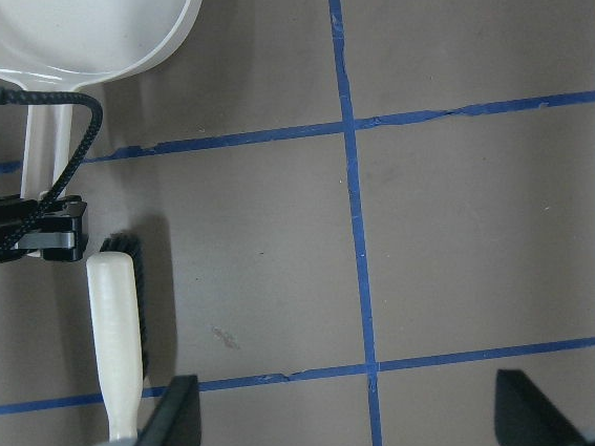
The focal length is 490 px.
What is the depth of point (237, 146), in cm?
44.6
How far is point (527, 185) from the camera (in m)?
0.46
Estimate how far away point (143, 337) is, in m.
0.47
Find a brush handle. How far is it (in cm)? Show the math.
Position in the image: (112, 296)
Edges: (108, 252), (127, 437)
Size in pixels = sqrt((127 - 108)^2 + (437 - 252)^2) = 186 px
Physical size ≈ 16.5 cm
Depth = focal length * physical size / size in pixels = 490 * 16.5 / 186 = 43.5 cm
